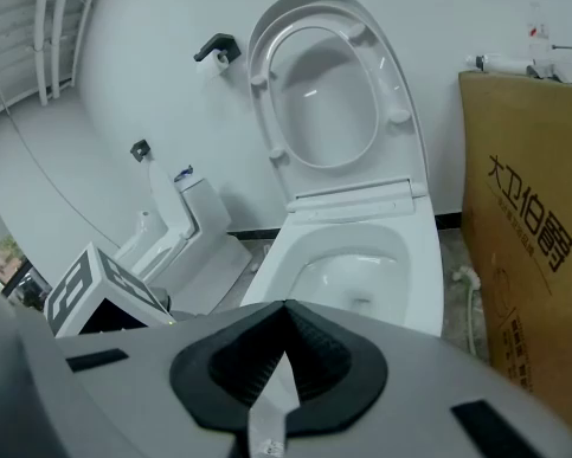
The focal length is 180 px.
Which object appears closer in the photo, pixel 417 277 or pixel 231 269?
pixel 417 277

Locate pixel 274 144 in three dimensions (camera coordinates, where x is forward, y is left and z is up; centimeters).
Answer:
(44.7, 3.2, 22.5)

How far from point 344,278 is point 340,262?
5.0cm

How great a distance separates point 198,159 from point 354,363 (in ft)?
4.198

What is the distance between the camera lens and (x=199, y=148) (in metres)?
0.992

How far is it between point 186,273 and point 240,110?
0.863 metres

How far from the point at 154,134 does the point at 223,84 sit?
0.823 meters

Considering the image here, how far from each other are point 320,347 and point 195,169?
1329mm

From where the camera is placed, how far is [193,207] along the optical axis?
33.19 inches

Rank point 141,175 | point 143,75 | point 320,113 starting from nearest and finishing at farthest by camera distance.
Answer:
point 320,113 < point 143,75 < point 141,175

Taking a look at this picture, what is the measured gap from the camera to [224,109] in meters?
0.751

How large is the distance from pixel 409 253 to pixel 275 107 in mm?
438

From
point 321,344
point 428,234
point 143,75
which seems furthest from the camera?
point 143,75

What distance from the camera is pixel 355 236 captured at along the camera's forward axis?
1.388 ft

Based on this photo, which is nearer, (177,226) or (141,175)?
(177,226)

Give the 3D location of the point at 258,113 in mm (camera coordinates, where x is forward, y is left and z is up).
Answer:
(408, 72, 303)

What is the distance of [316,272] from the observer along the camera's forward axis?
49.9 cm

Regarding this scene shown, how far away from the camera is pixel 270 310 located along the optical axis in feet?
0.315

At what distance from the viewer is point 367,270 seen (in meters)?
0.456

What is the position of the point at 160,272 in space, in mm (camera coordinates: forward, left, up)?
(719, 575, -210)

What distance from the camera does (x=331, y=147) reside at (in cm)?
42.4

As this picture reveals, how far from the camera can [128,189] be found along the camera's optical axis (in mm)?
1845
